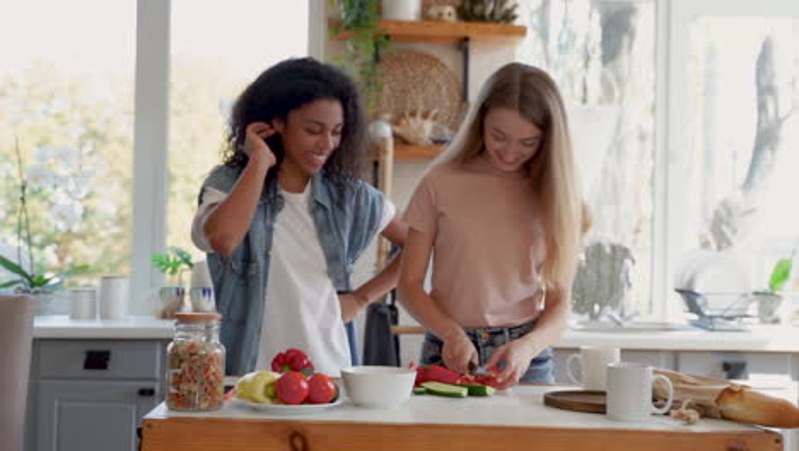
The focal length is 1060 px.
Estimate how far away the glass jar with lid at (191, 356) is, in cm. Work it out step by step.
Endpoints: (197, 312), (194, 411)
Physical size ≈ 14.4 cm
Size in the image = √((197 − 194)² + (411 − 312)²) = 99 px
Depth = focal length × physical size / size in the image = 1060 × 14.4 / 99 = 154.2 cm
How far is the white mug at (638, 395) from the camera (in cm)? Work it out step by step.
Endpoints: (606, 392), (673, 392)
Physical size ≈ 9.9 cm
Size in the image = 673 − 606 = 67 px
Depth = focal length × physical size / size in the image = 1060 × 9.9 / 67 = 156.6 cm
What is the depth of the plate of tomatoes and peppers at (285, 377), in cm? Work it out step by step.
Endpoints: (228, 393), (340, 391)
Physical size ≈ 16.5 cm
Size in the image = √((340 − 228)² + (393 − 391)²) = 112 px
Depth = focal length × physical size / size in the image = 1060 × 16.5 / 112 = 156.2 cm
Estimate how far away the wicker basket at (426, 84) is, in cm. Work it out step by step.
Endpoints: (377, 104), (464, 104)
Physical size ≈ 30.5 cm
Size in the image = 464 − 377 = 87 px
Depth = focal length × physical size / size in the image = 1060 × 30.5 / 87 = 371.6 cm
